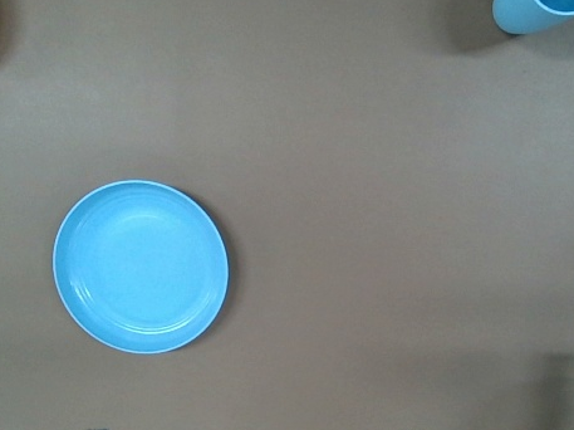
**Mirror this picture across its horizontal midline: is the blue cup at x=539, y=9 now right or left of centre?**
right

**To slip past the blue plate at x=140, y=259 without contact, should the gripper travel along the right or left part of the frame?**
right

**If you covered the right half of this photo with your hand, would most of the blue cup still be visible?**
no

